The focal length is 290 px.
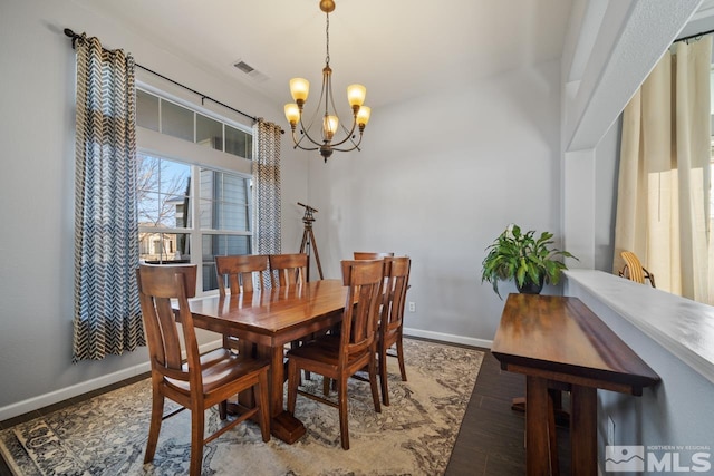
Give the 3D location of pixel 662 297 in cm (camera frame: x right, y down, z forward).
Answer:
(141, 27, 134)

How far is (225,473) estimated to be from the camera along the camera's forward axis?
1.43 meters

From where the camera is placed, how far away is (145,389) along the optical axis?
7.41 ft

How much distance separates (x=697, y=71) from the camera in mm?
2568

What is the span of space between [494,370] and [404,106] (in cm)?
320

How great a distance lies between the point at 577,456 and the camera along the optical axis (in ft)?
3.82

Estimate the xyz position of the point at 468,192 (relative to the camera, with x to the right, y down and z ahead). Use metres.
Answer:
(1.28, -0.53, 3.36)

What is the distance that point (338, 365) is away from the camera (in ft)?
5.46

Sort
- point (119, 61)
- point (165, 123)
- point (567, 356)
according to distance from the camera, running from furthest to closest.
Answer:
point (165, 123)
point (119, 61)
point (567, 356)

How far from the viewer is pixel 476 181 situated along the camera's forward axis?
331 cm

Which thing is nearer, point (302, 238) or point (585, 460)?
point (585, 460)

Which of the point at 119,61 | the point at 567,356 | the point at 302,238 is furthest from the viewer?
the point at 302,238

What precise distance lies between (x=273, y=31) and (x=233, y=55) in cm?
60

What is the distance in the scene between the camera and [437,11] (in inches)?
91.4

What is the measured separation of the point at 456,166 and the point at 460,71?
1.01 m

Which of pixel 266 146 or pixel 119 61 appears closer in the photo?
pixel 119 61

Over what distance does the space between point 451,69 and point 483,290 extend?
2.44 m

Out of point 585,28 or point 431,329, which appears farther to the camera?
point 431,329

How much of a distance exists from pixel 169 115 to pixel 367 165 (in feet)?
7.65

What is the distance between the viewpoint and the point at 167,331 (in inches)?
53.3

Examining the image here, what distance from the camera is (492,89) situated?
3.25 meters

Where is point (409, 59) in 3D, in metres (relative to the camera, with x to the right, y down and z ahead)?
(0.54, -1.82, 2.96)

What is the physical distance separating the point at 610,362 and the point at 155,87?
3760mm
